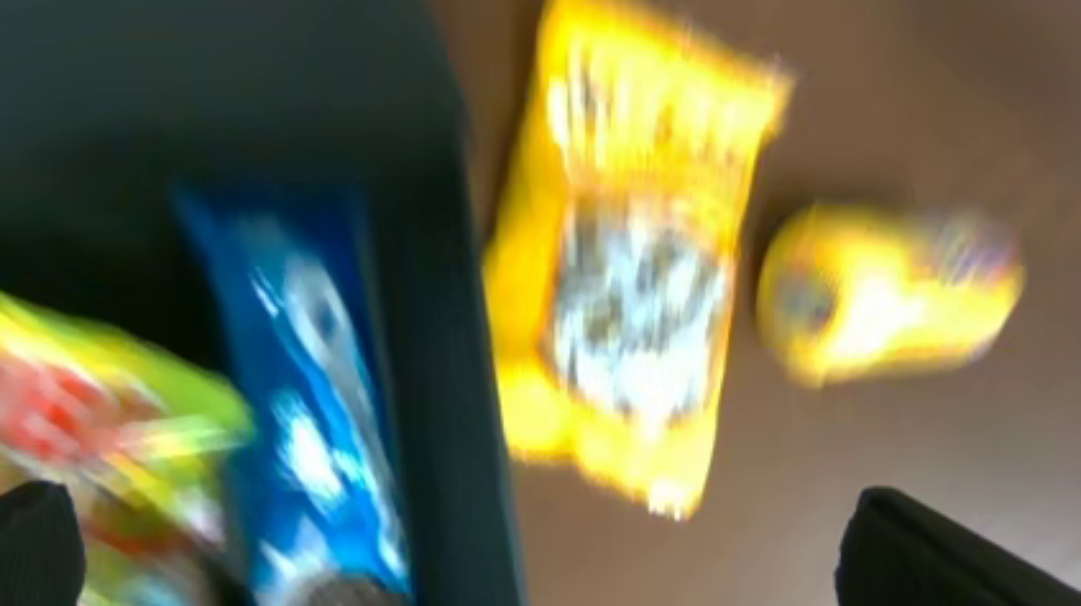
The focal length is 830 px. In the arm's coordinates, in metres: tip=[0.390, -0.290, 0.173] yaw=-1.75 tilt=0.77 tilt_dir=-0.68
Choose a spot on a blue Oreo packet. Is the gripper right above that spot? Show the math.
Blue Oreo packet: at (307, 476)
Where the gripper would land: (214, 454)
Offset right in the picture ≈ 0.022 m
Offset up in the picture ≈ -0.005 m
Picture right, in the arm's axes = (cos(yaw), sin(yaw)) = (cos(-1.75), sin(-1.75)) = (-0.178, -0.984)
Picture up, in the arm's axes = (-sin(yaw), cos(yaw)) = (0.984, -0.178)
Move = offset right × picture right + offset up × picture up = 0.022 × (-0.178, -0.984) + (-0.005) × (0.984, -0.178) = (-0.009, -0.021) m
Goal = tip + move = (0.390, -0.290) + (-0.009, -0.021) = (0.381, -0.311) m
Length of the move = √((-0.009)² + (-0.021)²) = 0.023 m
Lined up (within 0.02 m)? 0.023 ≥ 0.02, so no
